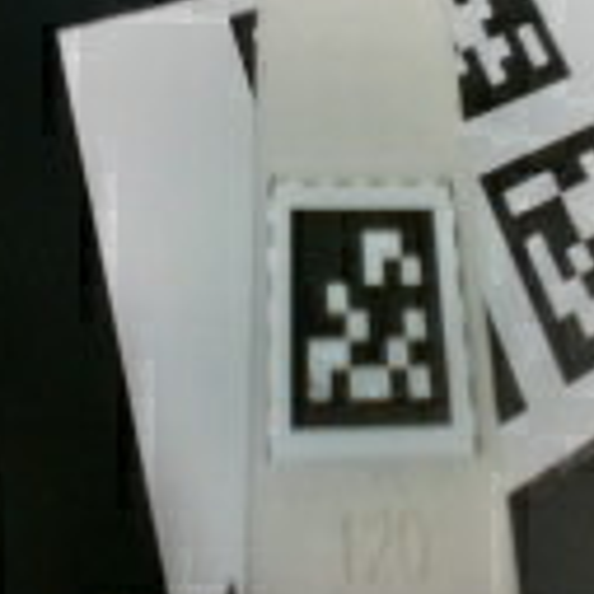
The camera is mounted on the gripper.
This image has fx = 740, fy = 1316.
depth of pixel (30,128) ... 22 cm
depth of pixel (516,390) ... 20 cm
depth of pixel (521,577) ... 18 cm
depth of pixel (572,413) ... 20 cm
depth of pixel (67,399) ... 19 cm
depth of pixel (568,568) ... 18 cm
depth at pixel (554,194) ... 23 cm
